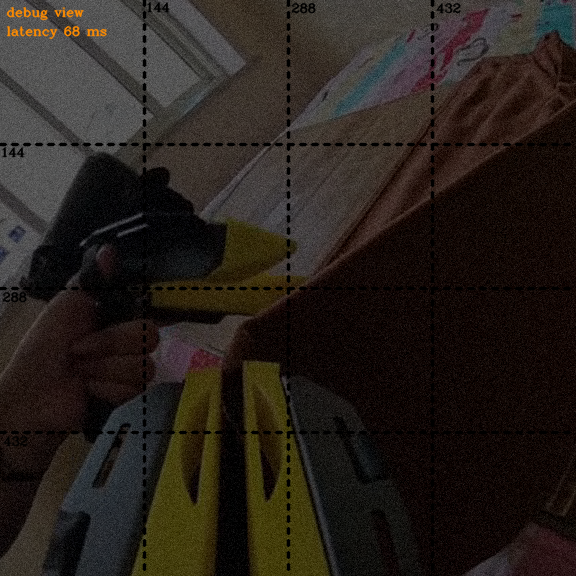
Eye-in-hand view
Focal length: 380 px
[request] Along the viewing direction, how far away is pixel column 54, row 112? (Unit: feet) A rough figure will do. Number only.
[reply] 5
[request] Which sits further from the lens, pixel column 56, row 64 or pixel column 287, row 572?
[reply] pixel column 56, row 64
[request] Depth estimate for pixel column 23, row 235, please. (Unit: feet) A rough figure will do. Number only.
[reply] 5
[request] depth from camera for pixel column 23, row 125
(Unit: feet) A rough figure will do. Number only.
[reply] 5
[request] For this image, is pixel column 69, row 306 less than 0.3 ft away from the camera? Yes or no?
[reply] No.
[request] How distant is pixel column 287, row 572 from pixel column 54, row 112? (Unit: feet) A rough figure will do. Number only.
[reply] 7
